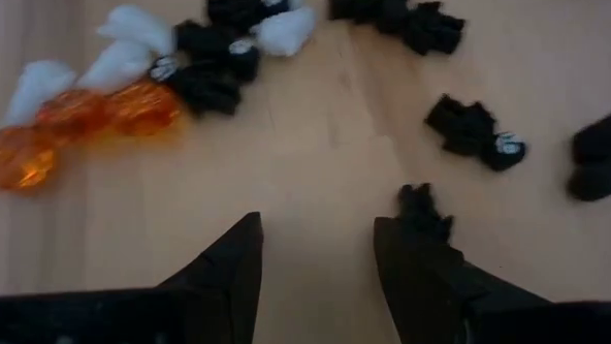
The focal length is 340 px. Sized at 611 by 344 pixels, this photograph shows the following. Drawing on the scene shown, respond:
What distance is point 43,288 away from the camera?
10.5 cm

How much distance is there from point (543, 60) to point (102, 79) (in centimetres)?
17.0

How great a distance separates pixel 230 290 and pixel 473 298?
0.045 meters

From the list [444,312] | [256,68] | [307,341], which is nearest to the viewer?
[444,312]

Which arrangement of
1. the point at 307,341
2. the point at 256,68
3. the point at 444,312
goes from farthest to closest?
the point at 256,68
the point at 307,341
the point at 444,312

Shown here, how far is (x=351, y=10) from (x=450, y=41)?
0.132 ft

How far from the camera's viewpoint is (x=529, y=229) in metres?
0.111

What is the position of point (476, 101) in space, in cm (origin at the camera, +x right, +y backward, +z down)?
(5.9, -11.6, -2.4)

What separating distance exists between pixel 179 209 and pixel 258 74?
0.193 ft

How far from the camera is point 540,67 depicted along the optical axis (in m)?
0.133

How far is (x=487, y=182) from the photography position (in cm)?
11.7

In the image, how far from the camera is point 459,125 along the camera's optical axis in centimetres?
11.4

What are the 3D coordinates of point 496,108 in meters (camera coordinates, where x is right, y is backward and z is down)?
(0.072, -0.126, -0.024)

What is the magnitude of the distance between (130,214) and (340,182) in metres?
0.072

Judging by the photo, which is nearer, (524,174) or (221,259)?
(221,259)

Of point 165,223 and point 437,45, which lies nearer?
point 165,223

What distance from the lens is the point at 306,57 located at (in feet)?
0.437

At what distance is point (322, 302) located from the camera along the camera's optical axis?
104 mm

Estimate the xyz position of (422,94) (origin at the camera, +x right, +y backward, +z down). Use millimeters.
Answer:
(45, -128, -30)

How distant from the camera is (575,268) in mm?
107

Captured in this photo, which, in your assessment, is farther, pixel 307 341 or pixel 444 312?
pixel 307 341

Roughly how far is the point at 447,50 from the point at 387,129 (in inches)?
1.68

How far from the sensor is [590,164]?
0.112m
